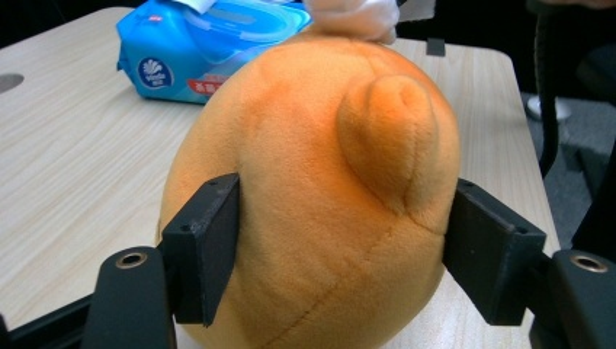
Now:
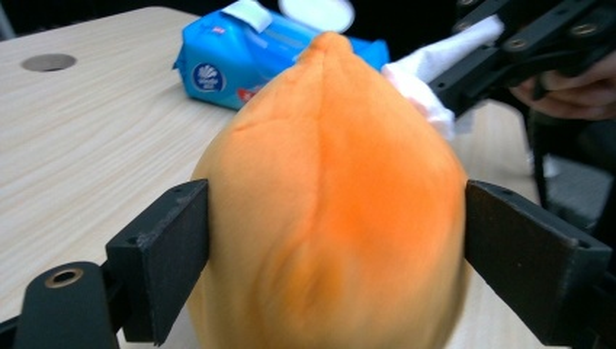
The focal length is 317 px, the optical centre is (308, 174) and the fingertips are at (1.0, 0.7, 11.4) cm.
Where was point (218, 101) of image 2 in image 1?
[172, 96]
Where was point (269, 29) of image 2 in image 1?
[213, 8]
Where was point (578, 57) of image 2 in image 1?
out of view
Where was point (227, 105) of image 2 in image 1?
[183, 99]
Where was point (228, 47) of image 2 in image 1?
[168, 35]
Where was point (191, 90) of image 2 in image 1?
[142, 90]
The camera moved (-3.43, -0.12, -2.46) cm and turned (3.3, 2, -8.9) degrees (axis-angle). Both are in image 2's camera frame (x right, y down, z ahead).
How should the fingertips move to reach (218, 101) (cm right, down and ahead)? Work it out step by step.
In image 1: (172, 96)
Lens distortion: small
With the camera's turn undone = (172, 96) rotated by (-3.3, -2, 8.9) degrees = (173, 93)
Shift in x = 173 - 218 = -45 px
Pixels from centre = 173 - 308 = -135 px
Depth = (focal length * move right - pixels from centre * move ahead) / shift = (317 * (-3.43) - (-135) * (-2.46)) / (-45) = (-1087.31 - 332.1) / (-45) = -1419.41 / (-45) = 31.5 cm
Right of the camera = (x - centre x) * depth / focal length = (218 - 308) * 31.5 / 317 = -8.9 cm
Down from the camera = (y - centre y) * depth / focal length = (101 - 174) * 31.5 / 317 = -7.3 cm
Offset = (right, down, depth) - fingertips = (-8.9, -7.3, 31.5) - (1.0, 0.7, 11.4) = (-9.9, -8.0, 20.1) cm
Between the fingers? no
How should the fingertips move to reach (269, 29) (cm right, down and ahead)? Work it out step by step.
In image 1: (213, 8)
Lens distortion: small
With the camera's turn undone = (213, 8) rotated by (-3.3, -2, 8.9) degrees = (229, 16)
Shift in x = 229 - 269 = -40 px
Pixels from centre = 229 - 308 = -79 px
Depth = (focal length * move right - pixels from centre * move ahead) / shift = (317 * (-3.43) - (-79) * (-2.46)) / (-40) = (-1087.31 - 194.34) / (-40) = -1281.65 / (-40) = 32.0 cm
Right of the camera = (x - centre x) * depth / focal length = (269 - 308) * 32.0 / 317 = -3.9 cm
Down from the camera = (y - centre y) * depth / focal length = (29 - 174) * 32.0 / 317 = -14.6 cm
Offset = (right, down, depth) - fingertips = (-3.9, -14.6, 32.0) - (1.0, 0.7, 11.4) = (-4.9, -15.3, 20.6) cm
Between the fingers? no
